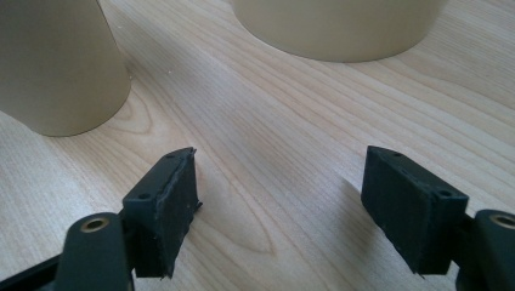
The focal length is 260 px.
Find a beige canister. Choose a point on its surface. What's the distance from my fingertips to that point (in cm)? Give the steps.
Where the fingertips would meet: pixel (277, 165), depth ≈ 11.2 cm
Beige canister: pixel (337, 30), depth ≈ 12.9 cm
Ahead = object depth - fingertip depth = 12.9 - 11.2 = 1.7 cm
Right of the fingertips ≈ 3.1 cm
Down from the fingertips ≈ -6.5 cm
Total distance = sqrt(ahead^2 + right^2 + down^2) = sqrt(1.7^2 + 3.1^2 + (-6.5)^2) = 7.4 cm
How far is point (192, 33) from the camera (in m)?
0.16
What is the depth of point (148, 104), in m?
0.13
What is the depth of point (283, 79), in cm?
13.9
